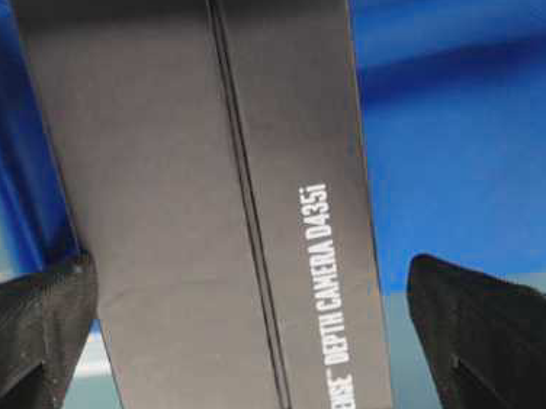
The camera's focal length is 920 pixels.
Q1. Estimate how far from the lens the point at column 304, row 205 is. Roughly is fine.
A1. 162 mm.

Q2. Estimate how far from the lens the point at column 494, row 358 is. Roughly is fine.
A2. 119 mm.

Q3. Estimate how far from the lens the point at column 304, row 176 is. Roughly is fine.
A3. 160 mm.

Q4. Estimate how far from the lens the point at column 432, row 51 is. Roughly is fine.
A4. 247 mm.

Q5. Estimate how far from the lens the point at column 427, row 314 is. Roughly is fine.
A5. 151 mm.

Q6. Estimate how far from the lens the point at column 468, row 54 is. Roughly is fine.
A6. 247 mm.

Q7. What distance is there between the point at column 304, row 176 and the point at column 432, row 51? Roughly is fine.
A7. 101 mm.

